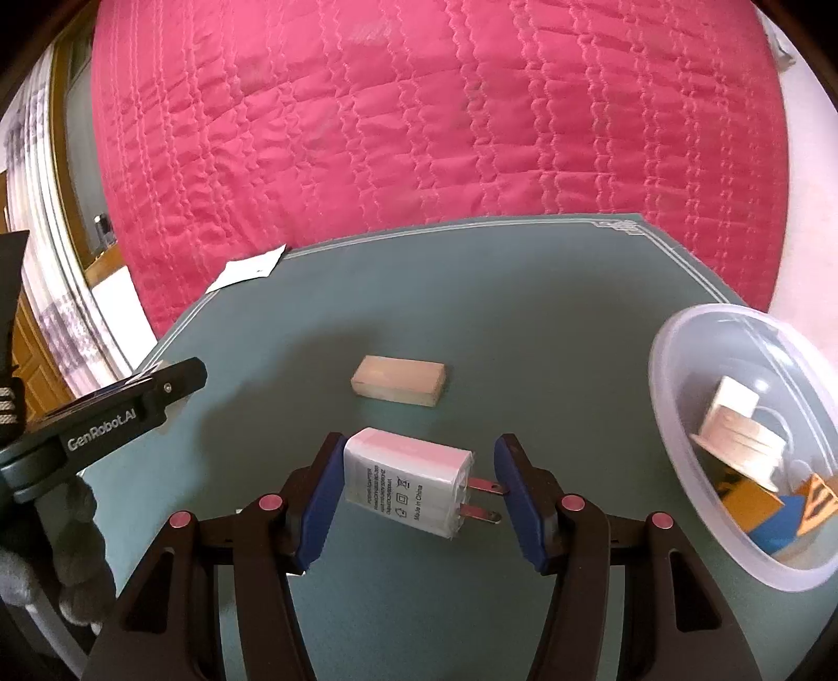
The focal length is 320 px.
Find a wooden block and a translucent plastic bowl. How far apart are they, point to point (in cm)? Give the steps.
Wooden block: pixel (408, 381), depth: about 20.7 cm
Translucent plastic bowl: pixel (687, 346), depth: about 16.7 cm
Difference across the image: about 19.5 cm
Depth difference = 20.7 - 16.7 = 4.0 cm
Total distance = sqrt(difference across the image^2 + depth difference^2) = sqrt(19.5^2 + 4.0^2) = 19.9 cm
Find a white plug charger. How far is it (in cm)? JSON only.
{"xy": [417, 483], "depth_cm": 9.7}
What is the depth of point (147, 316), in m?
0.682
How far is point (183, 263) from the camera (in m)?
0.572
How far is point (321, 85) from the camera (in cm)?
36.9
